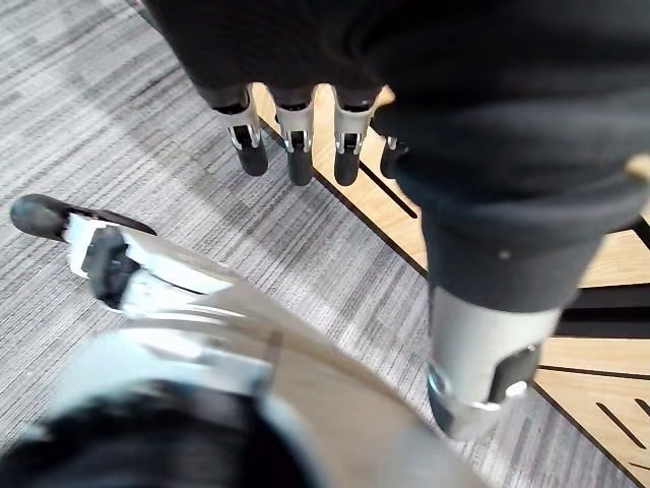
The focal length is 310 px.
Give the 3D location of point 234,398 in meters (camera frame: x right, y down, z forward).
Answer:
(-0.049, 0.072, 0.153)

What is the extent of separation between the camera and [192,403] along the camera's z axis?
15.0 centimetres

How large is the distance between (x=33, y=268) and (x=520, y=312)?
779 mm

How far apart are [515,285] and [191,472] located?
0.450ft

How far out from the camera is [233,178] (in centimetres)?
86.1

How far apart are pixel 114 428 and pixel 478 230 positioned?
17.6 centimetres

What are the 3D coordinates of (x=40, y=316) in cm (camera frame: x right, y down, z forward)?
(-53.6, 11.6, 55.9)

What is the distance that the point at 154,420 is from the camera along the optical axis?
5.66 inches

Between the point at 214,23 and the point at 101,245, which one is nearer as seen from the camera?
the point at 214,23

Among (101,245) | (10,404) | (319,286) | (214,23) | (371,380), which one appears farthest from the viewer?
(319,286)

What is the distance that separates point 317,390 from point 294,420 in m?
0.027

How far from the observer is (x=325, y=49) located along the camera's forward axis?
67mm

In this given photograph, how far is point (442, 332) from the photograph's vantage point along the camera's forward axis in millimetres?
86

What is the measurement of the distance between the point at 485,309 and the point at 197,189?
0.840 meters

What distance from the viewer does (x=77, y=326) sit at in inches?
22.97

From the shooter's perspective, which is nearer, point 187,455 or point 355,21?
point 355,21

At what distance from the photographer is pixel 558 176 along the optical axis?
5.2 cm

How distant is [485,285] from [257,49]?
7.6cm

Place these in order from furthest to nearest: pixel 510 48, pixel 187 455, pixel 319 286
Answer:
pixel 319 286, pixel 187 455, pixel 510 48

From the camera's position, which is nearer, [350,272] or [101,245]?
[101,245]

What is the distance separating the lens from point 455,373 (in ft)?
0.286

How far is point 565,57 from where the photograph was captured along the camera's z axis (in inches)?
1.68

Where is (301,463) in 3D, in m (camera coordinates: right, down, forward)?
(-0.013, 0.087, 0.127)
